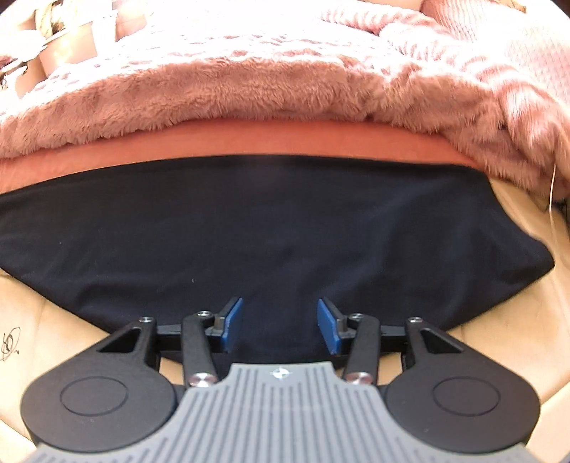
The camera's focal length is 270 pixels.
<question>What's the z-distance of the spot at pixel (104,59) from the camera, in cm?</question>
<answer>It's 54.6cm away.</answer>
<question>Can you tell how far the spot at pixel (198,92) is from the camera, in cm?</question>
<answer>Depth: 29.7cm.</answer>
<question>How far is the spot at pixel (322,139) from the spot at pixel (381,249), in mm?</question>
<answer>Roughly 176mm in a straight line.</answer>
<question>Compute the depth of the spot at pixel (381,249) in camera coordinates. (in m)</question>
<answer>That's 0.218m.</answer>
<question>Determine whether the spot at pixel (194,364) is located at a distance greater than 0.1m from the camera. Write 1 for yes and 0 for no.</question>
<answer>0</answer>
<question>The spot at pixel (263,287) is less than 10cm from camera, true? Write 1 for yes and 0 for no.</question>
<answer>0</answer>
